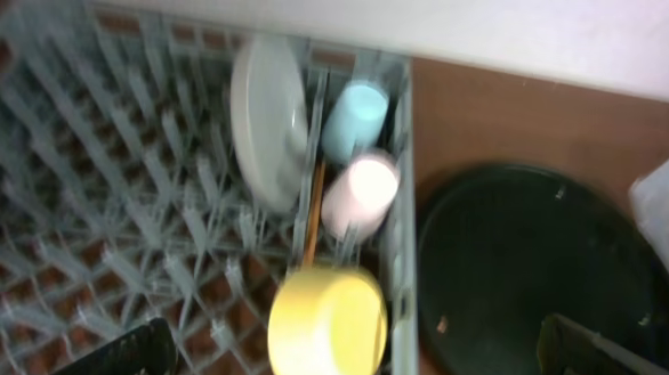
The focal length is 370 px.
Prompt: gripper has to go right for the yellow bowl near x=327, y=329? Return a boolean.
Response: false

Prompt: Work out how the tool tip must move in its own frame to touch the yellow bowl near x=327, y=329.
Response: left: 25 mm, down: 144 mm, forward: 148 mm

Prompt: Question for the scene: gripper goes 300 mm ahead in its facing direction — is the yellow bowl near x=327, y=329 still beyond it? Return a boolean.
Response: false

